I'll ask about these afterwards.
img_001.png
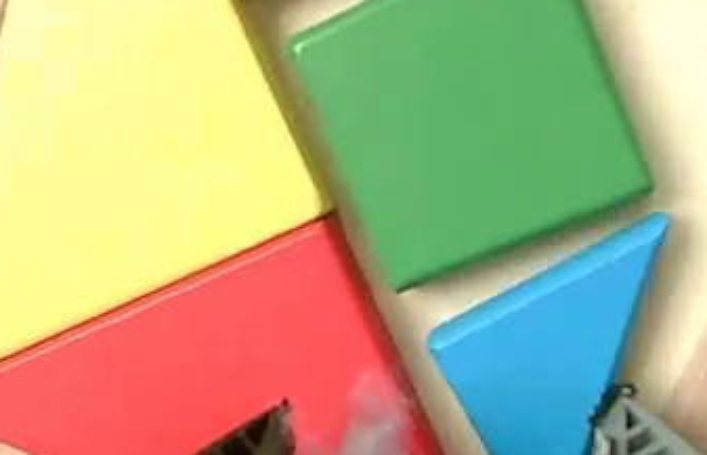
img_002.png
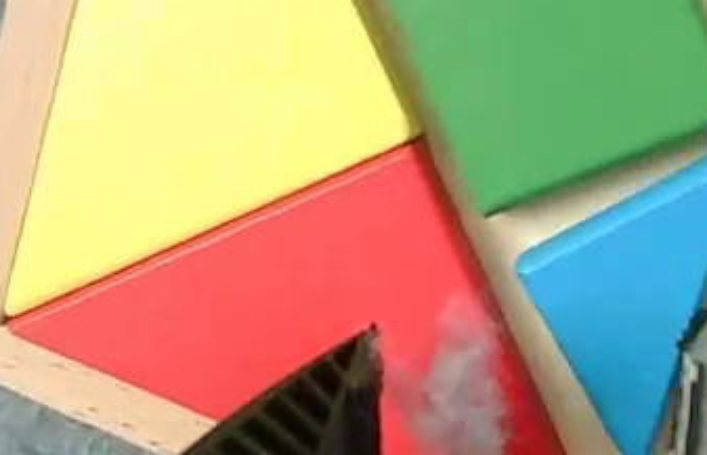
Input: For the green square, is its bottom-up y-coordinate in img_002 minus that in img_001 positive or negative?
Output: positive
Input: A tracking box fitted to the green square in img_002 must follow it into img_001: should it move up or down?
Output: down
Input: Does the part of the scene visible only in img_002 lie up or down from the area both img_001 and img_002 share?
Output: down
